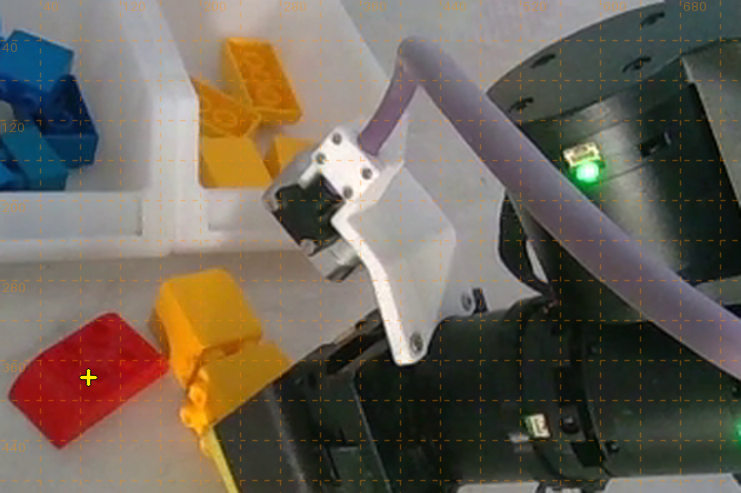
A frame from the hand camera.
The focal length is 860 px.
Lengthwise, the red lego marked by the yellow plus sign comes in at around 2.3 inches.
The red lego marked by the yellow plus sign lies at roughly 13.4 inches from the camera.
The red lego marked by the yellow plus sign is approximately 1.4 inches in width.
